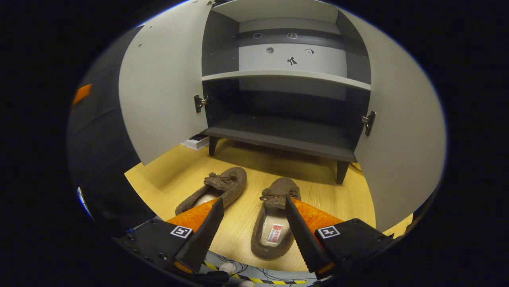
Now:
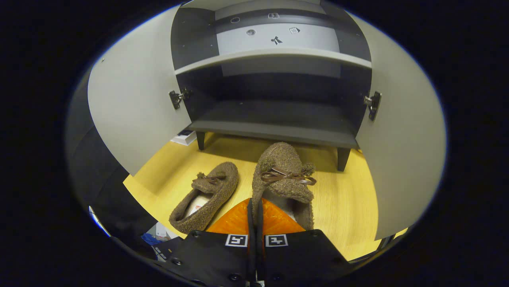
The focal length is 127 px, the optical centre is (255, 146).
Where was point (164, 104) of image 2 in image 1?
[187, 105]
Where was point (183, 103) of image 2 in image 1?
[204, 108]
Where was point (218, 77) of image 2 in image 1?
[235, 91]
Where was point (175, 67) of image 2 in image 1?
[203, 74]
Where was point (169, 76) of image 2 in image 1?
[196, 80]
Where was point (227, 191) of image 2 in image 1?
[236, 191]
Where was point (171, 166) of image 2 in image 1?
[180, 165]
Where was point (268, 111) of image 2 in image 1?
[278, 126]
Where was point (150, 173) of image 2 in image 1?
[156, 170]
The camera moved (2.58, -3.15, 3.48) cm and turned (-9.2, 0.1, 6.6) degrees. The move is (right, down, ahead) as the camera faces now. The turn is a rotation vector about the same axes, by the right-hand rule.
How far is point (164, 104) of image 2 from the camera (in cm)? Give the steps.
Same point in image 1: (187, 105)
Lens distortion: too large to triangulate
Depth ≈ 25.0 cm
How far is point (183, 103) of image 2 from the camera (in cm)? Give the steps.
Same point in image 1: (204, 108)
Lens distortion: too large to triangulate
Depth ≈ 31.1 cm
